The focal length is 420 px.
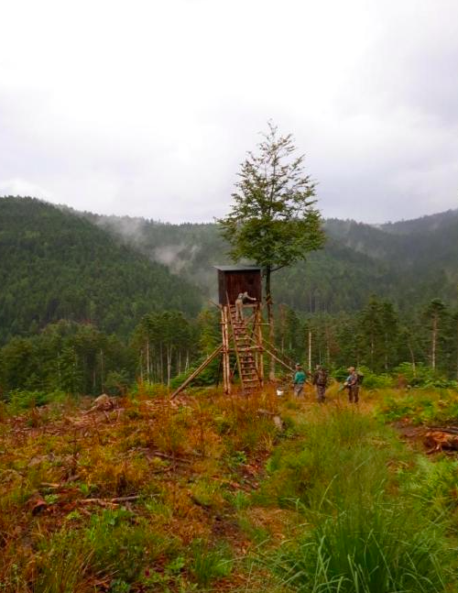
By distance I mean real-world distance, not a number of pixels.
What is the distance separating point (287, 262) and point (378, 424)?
11.2 m

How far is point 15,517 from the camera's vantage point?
13.6ft

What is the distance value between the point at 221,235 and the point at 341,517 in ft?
55.7

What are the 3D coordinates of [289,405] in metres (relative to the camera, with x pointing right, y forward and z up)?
(1.83, 12.63, -3.28)

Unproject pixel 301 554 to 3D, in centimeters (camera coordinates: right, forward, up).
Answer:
(55, 319, -196)

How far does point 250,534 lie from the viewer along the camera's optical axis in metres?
4.80

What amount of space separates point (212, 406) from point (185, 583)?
6.56m

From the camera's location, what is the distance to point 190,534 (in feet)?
15.0

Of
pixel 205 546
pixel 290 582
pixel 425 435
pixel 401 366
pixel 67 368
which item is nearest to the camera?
pixel 290 582

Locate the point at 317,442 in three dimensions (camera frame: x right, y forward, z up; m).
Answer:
(1.46, 6.92, -2.40)

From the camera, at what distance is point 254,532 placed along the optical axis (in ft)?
15.6

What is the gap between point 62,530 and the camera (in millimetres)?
3949

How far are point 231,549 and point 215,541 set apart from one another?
0.32 metres

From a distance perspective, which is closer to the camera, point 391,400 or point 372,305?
point 391,400

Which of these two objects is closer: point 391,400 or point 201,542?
point 201,542

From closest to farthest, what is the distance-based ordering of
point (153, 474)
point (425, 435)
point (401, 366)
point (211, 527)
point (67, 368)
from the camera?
point (211, 527)
point (153, 474)
point (425, 435)
point (401, 366)
point (67, 368)

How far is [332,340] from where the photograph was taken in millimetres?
76125

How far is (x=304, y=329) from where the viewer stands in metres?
70.9

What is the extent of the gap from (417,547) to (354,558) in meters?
0.45

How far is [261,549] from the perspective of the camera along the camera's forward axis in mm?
4332

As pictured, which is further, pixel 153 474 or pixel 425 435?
pixel 425 435

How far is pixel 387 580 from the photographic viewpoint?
2.71 m

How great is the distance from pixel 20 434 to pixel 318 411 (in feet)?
21.4
